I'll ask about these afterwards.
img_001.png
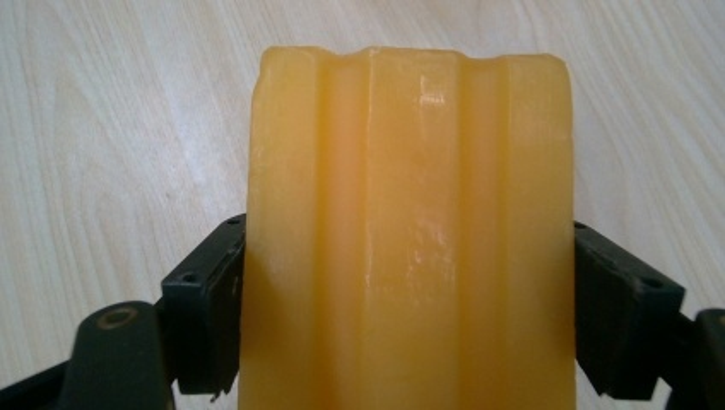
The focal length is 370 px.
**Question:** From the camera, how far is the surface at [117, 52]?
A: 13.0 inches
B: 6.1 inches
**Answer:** B

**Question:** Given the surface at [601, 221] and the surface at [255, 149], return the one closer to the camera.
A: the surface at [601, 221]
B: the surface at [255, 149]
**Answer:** B

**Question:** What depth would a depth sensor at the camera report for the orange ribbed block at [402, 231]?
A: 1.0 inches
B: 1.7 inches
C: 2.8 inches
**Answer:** C

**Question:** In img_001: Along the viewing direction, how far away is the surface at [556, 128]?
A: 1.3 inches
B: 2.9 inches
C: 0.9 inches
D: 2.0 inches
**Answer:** B

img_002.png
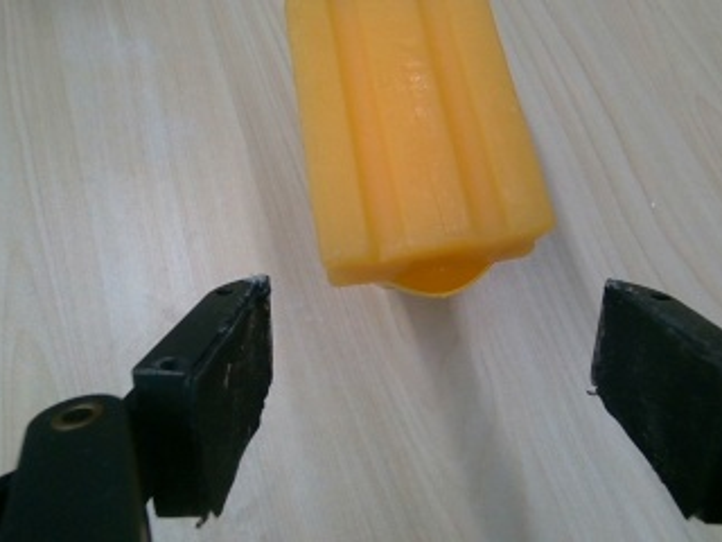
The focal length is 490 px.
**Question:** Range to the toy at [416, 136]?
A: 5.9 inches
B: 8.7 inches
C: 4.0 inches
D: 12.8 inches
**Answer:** A

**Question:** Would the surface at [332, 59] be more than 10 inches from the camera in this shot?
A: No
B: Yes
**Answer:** A

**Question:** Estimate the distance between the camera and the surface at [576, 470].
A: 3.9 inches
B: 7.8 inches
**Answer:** B

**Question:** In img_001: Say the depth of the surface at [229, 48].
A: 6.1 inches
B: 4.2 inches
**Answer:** A

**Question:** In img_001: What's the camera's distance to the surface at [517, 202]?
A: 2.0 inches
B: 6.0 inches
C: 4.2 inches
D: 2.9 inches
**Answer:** D

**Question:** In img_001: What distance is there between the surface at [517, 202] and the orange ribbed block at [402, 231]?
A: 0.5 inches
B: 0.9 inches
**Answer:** B

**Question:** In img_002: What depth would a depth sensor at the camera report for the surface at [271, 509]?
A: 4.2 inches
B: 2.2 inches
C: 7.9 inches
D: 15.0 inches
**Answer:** C

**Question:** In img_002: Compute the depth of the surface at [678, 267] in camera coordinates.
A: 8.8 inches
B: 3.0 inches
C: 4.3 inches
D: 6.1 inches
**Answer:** A

